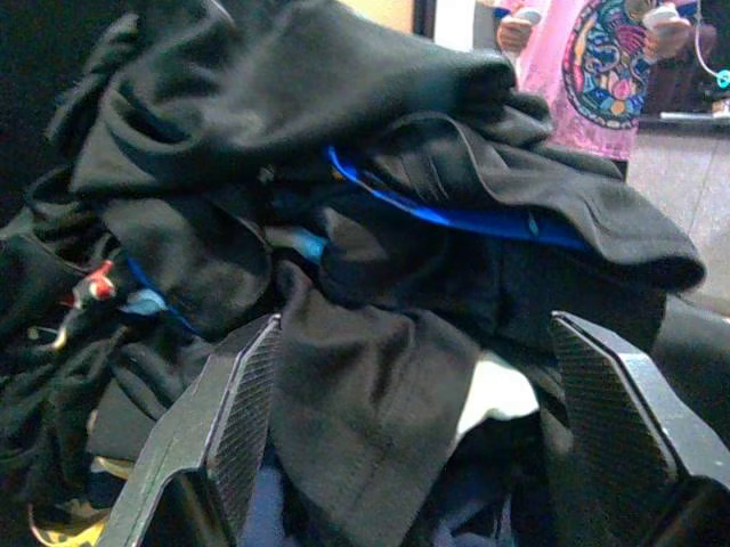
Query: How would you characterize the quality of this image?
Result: The image is grainy and somewhat soft, with many dark areas.
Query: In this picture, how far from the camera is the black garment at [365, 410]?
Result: 0.147 metres
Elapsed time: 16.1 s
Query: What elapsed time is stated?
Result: The stated elapsed time is 16.1 s.
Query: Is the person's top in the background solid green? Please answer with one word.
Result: No
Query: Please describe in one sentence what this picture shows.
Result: A two-fingered gripper is positioned in front of a large heap of mostly black fabric, while a person in a pink top with a colorful circular design stands in the background.
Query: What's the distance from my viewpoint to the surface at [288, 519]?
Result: 0.162 metres
